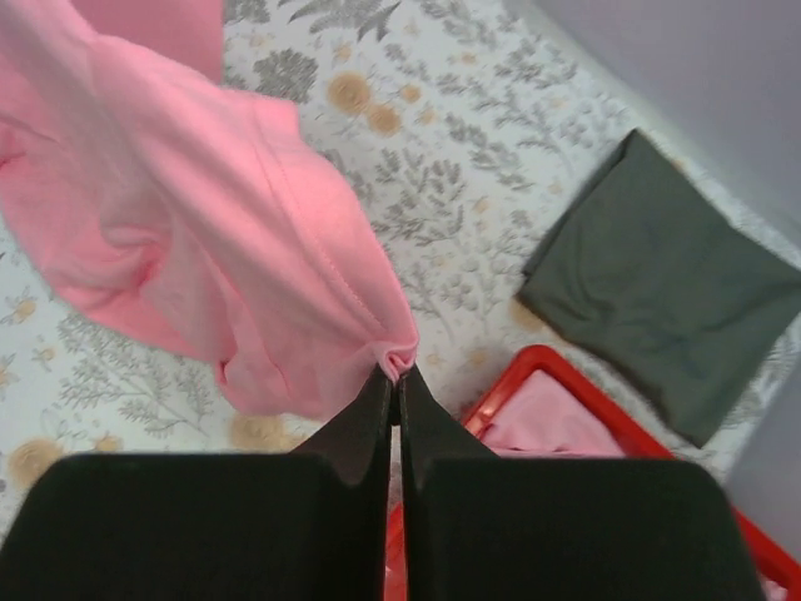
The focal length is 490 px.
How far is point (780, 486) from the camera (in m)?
0.444
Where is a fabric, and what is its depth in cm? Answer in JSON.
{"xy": [643, 276], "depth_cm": 45.5}
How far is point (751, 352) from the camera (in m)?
0.454
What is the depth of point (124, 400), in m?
0.402
